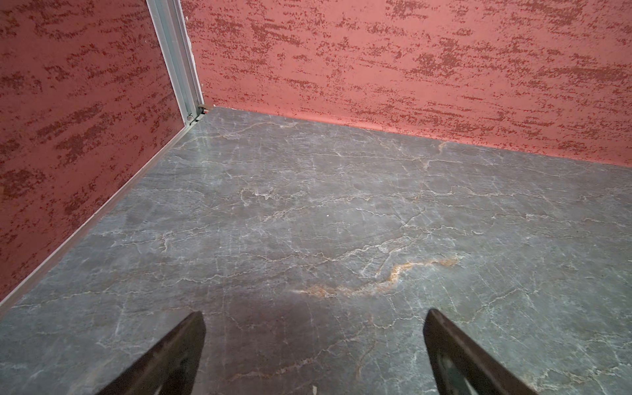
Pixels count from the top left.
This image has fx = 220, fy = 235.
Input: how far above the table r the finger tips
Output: 0.093 meters
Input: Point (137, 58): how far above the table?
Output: 0.083 meters
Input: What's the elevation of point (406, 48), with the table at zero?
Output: 0.121 meters
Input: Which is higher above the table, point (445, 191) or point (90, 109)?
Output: point (90, 109)
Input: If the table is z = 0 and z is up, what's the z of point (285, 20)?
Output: 0.133 meters
